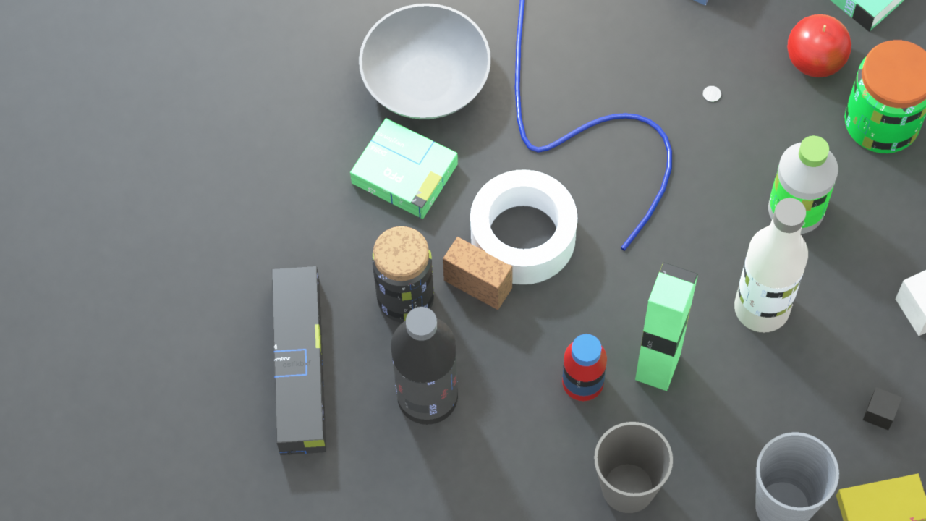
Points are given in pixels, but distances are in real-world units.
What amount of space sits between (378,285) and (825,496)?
50.4 centimetres

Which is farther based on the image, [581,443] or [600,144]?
[600,144]

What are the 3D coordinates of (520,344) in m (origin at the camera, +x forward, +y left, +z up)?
(2.179, -0.061, -0.090)

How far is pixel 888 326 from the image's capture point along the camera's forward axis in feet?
7.159

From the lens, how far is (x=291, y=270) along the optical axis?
2.176 m

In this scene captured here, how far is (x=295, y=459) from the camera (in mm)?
2129

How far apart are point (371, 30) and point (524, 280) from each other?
1.118 ft

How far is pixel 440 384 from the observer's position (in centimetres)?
205.1

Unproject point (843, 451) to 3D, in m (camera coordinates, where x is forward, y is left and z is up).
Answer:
(2.124, -0.397, -0.198)

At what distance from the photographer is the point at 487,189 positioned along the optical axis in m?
2.204

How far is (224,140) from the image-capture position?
7.509ft

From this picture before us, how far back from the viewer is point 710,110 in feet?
7.532

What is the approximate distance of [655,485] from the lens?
6.837 ft

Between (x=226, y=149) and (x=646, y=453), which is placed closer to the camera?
(x=646, y=453)

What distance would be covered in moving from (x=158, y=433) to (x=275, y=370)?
14.3 centimetres

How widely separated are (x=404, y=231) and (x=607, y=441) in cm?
30.0

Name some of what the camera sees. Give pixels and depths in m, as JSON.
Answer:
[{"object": "bottle", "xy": [584, 368], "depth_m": 2.084}, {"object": "cup", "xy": [632, 465], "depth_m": 2.116}]

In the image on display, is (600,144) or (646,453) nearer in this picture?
(646,453)
